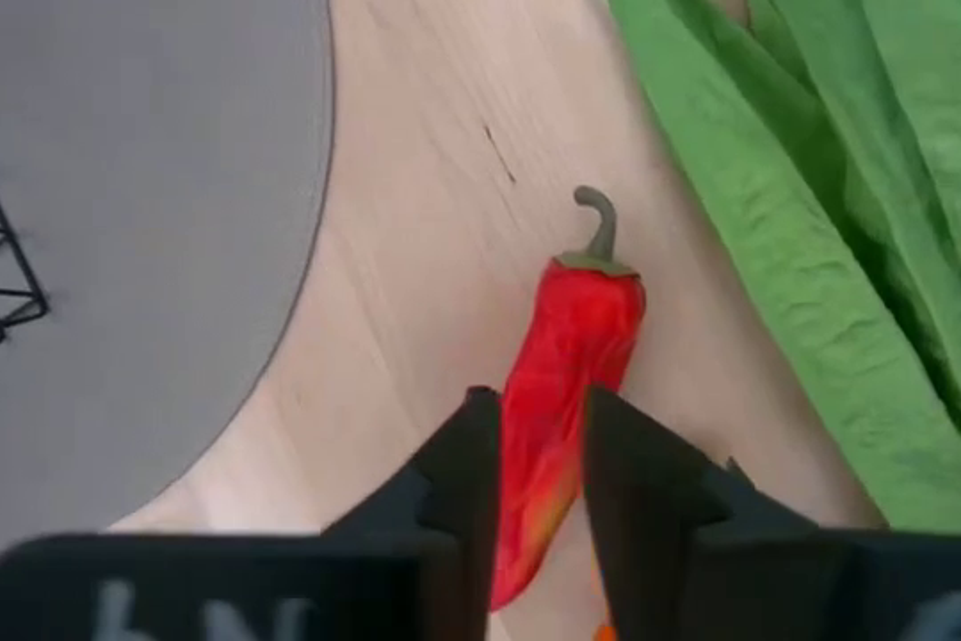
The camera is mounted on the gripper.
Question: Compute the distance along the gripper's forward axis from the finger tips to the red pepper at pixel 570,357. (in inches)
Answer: 1.8 in

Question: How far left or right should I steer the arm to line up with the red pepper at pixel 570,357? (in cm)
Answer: right: 1.5 cm

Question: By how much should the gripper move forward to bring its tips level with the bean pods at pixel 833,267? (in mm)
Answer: 35 mm

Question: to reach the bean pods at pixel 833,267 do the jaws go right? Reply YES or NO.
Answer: YES

